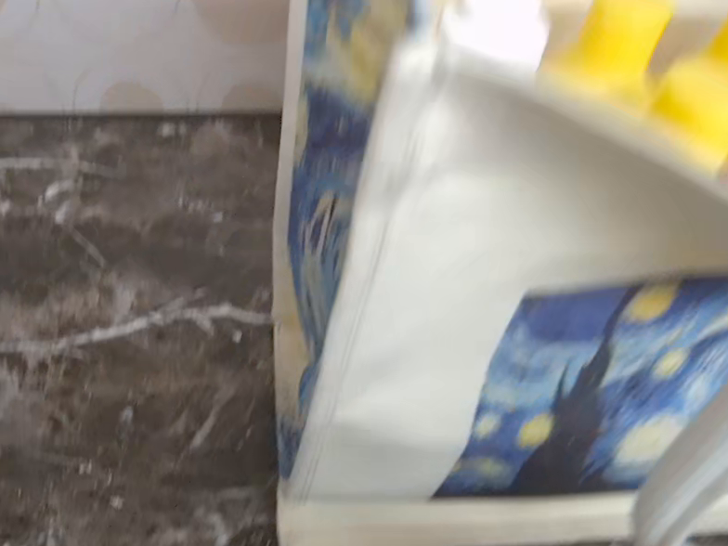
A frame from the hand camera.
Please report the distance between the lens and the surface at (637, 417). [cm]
25.0
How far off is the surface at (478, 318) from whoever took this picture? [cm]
19.6
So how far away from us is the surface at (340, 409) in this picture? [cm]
21.3
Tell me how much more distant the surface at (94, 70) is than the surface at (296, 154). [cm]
24.5
